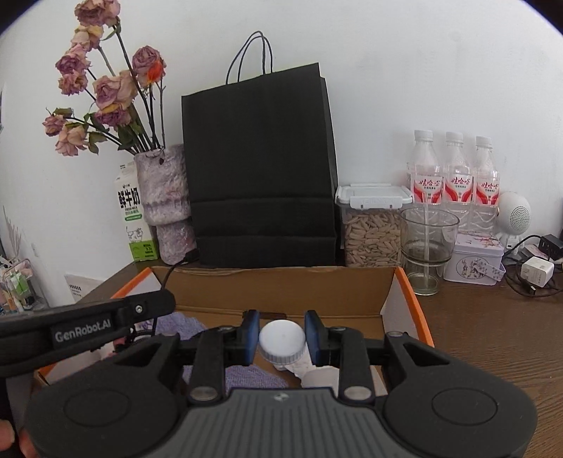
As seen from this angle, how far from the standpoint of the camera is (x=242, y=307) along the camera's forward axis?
340mm

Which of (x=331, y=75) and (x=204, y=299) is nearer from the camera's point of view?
(x=204, y=299)

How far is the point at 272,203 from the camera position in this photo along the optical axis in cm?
40.7

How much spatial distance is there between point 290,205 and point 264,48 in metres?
0.321

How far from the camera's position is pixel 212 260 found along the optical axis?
0.483 metres

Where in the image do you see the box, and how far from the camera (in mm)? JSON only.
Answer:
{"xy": [282, 285], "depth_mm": 311}

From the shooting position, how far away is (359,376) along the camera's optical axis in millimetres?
63

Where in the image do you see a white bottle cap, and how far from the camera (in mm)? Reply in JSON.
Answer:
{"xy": [282, 340], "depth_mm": 117}

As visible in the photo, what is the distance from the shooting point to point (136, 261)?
0.569 m

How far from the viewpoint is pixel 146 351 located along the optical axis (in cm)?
7.5

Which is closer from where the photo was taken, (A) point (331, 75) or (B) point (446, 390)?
(B) point (446, 390)

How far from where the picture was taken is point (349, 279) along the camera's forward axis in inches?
11.40

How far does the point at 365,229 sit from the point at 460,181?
0.198 metres

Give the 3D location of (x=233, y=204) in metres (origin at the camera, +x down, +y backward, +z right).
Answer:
(-0.083, -0.428, -0.082)

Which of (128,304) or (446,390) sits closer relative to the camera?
(446,390)

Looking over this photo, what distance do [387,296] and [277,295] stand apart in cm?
13.4

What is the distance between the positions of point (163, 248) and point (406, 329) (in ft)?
1.581

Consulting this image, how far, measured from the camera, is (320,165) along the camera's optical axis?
35.6cm

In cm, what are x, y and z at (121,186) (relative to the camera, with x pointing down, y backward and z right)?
(-15.4, -49.7, -36.4)
